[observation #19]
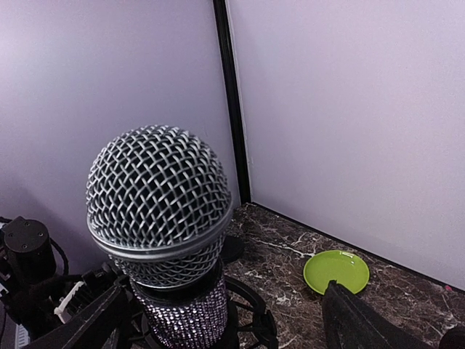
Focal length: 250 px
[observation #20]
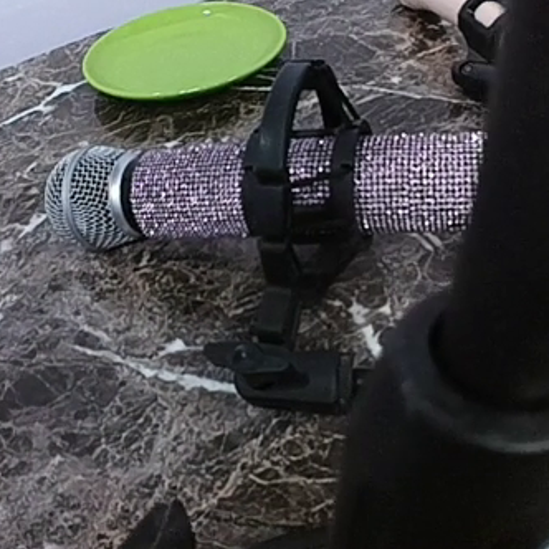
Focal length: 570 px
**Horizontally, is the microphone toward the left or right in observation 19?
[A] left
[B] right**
A

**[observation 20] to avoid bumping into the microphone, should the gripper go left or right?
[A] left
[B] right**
B

